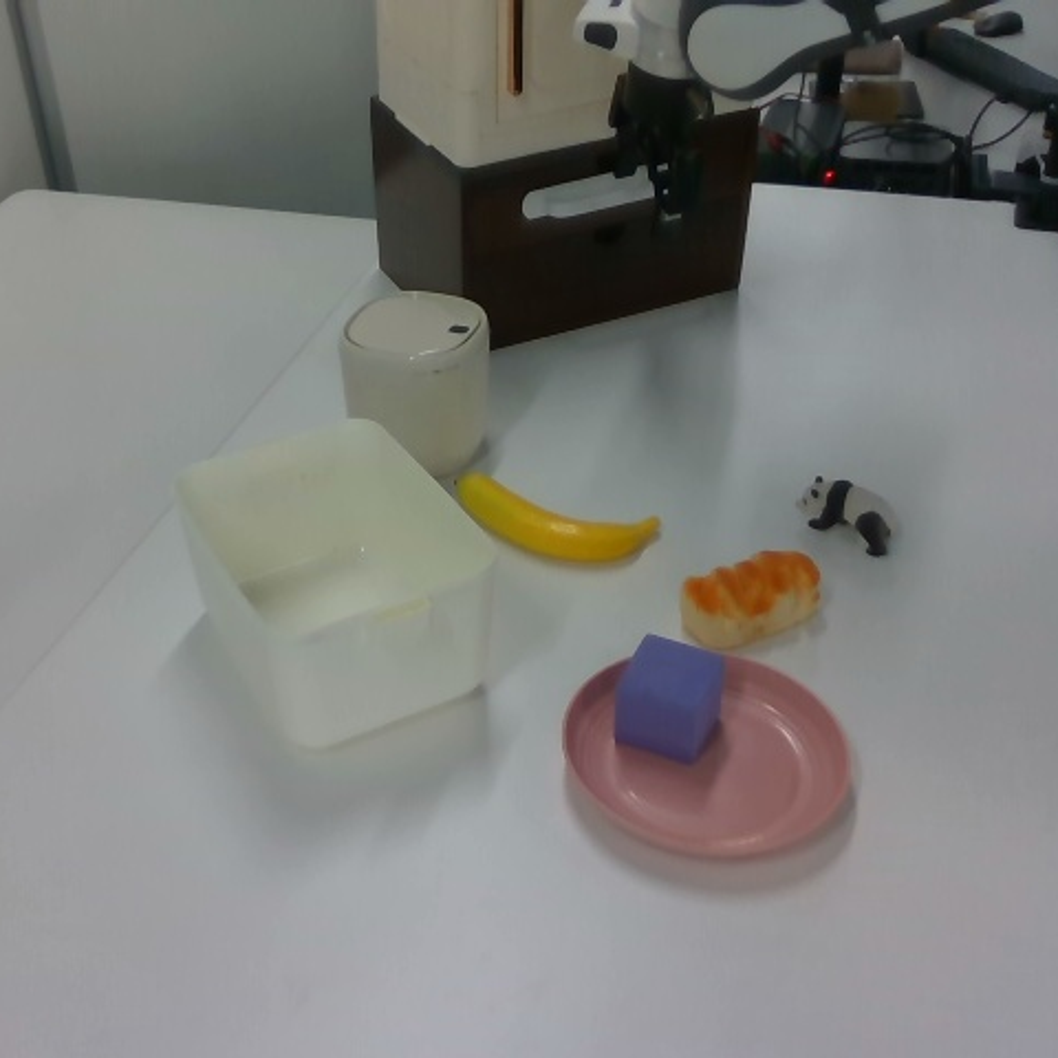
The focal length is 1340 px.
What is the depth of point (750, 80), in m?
1.03
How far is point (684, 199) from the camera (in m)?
1.25
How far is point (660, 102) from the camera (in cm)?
119.6
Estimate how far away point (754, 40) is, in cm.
100.1
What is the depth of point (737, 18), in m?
1.00
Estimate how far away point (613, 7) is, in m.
1.18
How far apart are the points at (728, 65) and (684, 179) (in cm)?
21.0
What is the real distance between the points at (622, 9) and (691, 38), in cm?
15.8
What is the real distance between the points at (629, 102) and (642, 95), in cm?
2.2
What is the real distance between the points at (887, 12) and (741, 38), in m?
0.10
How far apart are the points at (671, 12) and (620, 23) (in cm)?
5.3
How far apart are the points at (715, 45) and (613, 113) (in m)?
0.30
